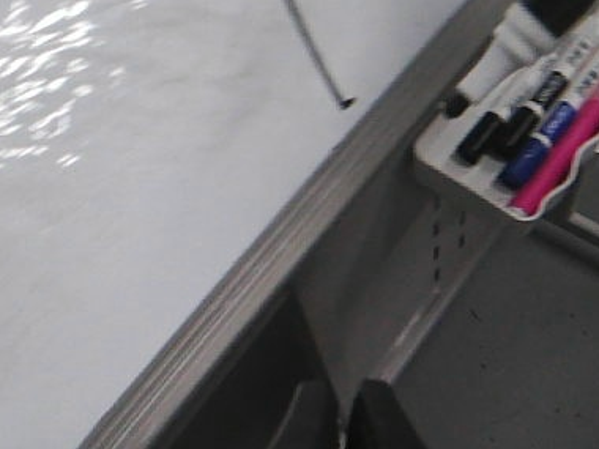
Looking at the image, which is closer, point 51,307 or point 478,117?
point 51,307

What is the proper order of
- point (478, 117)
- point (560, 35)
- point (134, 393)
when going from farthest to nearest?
point (478, 117) > point (134, 393) > point (560, 35)

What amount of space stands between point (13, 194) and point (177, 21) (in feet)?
0.243

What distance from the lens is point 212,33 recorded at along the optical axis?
0.257 metres

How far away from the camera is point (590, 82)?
1.542 ft

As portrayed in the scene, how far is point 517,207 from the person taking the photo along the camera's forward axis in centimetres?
43.5

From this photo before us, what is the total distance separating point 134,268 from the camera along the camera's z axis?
25.1 cm

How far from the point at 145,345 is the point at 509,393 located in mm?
903

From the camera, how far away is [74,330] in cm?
24.2

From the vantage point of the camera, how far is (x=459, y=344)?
43.85 inches

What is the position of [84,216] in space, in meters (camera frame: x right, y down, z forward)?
(-0.065, -0.002, 0.241)

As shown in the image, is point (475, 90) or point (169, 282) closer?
point (475, 90)

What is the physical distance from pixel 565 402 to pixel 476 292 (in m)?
0.199

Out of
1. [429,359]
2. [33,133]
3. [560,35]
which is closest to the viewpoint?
[560,35]

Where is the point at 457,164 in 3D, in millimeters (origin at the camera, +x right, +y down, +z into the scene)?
(94, -35, 455)

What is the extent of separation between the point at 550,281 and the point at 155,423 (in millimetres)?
981

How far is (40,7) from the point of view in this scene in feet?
0.754

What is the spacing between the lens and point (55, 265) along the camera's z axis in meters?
0.238

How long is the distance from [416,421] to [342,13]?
0.871 m

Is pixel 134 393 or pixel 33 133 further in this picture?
pixel 134 393

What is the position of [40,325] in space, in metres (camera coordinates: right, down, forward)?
(-0.077, 0.030, 0.237)

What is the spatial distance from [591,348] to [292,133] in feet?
3.053

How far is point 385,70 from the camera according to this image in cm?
29.4
